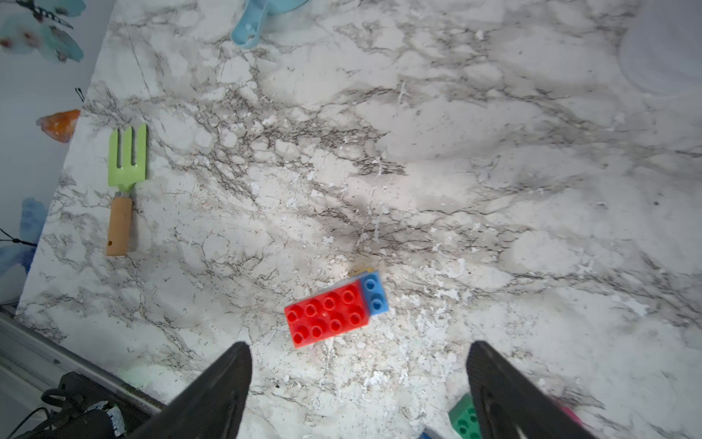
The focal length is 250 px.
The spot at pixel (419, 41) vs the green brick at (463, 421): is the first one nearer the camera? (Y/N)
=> N.
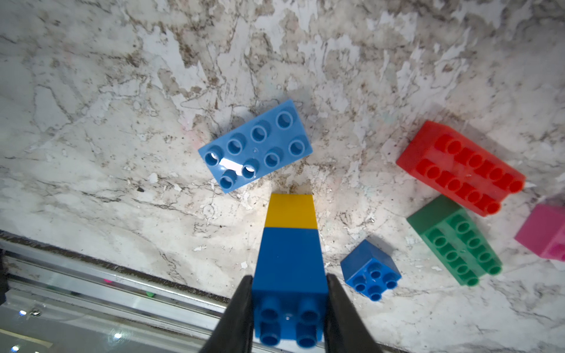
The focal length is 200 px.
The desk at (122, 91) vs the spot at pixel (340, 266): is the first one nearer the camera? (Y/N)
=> Y.
